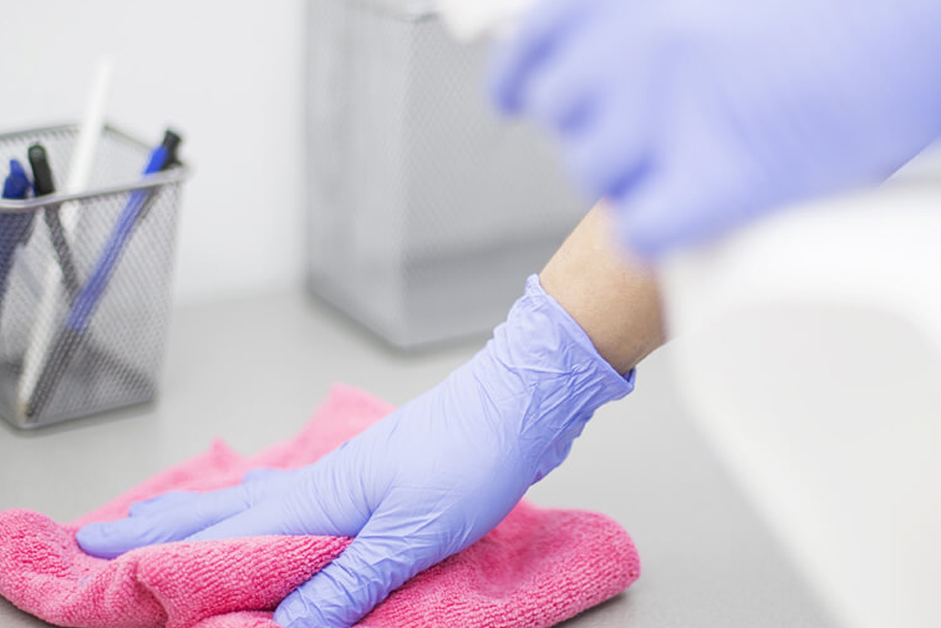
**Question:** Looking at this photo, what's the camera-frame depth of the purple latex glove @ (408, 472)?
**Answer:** The purple latex glove @ (408, 472) sits about 77.6 cm away.

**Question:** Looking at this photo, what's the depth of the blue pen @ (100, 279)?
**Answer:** The blue pen @ (100, 279) sits about 93.0 cm away.

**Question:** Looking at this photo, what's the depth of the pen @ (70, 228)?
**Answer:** The pen @ (70, 228) sits about 91.8 cm away.

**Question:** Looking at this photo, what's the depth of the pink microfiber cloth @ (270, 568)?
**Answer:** The pink microfiber cloth @ (270, 568) sits about 77.1 cm away.

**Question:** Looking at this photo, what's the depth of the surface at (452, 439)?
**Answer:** The surface at (452, 439) sits about 77.7 cm away.

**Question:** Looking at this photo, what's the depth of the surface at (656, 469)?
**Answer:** The surface at (656, 469) sits about 92.5 cm away.

